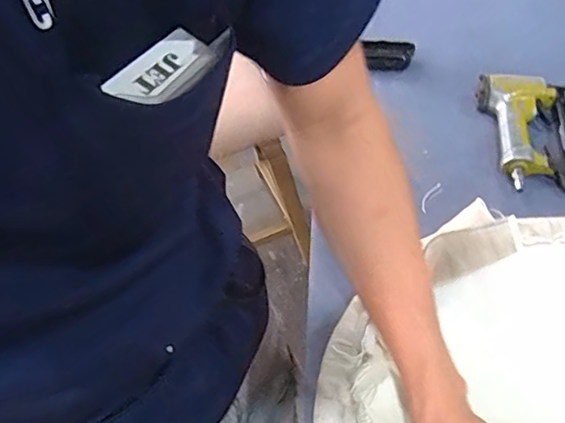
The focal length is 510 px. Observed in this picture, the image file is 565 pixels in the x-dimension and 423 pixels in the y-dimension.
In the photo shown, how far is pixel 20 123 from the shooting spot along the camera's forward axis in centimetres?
20.9

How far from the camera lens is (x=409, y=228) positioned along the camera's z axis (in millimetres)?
361

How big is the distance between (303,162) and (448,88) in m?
0.48

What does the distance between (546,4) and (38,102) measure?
913 mm

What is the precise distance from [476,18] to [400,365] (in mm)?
752

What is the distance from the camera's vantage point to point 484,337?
42.9 cm

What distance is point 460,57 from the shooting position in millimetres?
866

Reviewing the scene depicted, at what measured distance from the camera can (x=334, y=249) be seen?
387 mm

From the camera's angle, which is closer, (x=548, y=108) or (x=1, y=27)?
(x=1, y=27)

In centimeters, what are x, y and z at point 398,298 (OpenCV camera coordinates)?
(8.5, 6.2, 35.0)

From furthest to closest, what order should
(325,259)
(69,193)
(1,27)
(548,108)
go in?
(548,108)
(325,259)
(69,193)
(1,27)

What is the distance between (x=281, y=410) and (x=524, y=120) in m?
0.48

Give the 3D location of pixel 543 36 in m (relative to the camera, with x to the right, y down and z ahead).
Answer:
(0.436, -0.290, 0.804)

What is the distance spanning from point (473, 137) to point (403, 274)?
39.9 cm

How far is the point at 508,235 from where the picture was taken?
37.1 cm

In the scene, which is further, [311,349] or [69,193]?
[311,349]

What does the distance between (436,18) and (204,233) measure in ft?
2.46

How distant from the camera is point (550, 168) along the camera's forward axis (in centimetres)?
59.0

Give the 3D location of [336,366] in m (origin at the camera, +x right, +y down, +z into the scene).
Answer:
(0.050, 0.137, 0.435)

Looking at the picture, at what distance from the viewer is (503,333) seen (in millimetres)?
430

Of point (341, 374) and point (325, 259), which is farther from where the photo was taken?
point (325, 259)

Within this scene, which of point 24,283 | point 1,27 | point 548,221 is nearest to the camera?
point 1,27

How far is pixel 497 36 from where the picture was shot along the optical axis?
85.3cm
